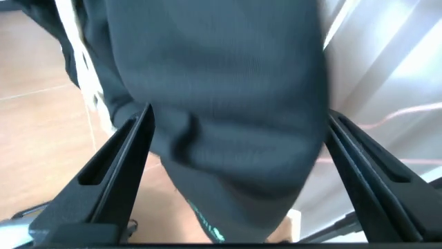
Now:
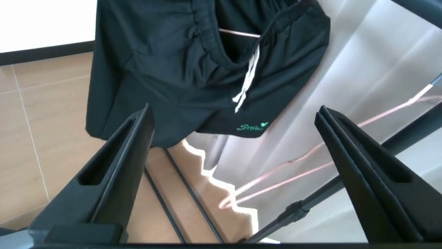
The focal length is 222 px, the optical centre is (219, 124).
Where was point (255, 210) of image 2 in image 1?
[299, 213]
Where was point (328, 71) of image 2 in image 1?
[401, 61]
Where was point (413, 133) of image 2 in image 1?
out of view
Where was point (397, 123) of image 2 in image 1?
out of view
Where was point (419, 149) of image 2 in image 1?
out of view
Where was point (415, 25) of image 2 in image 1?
out of view
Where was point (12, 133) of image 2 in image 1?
[74, 120]
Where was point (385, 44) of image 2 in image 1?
out of view
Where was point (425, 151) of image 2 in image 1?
out of view
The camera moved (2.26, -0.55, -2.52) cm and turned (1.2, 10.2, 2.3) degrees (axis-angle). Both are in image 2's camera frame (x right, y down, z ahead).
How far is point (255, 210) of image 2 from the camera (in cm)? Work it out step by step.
Same point in image 1: (299, 213)
Lens distortion: small
Without the rotation = (299, 213) rotated by (-1.2, -10.2, -2.3) degrees = (260, 212)
Disparity in x = 260 - 255 = 5 px, too small to triangulate
Depth ≈ 126.7 cm
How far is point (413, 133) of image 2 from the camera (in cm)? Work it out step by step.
Same point in image 1: out of view, so can't triangulate
Depth ≈ 24.3 cm
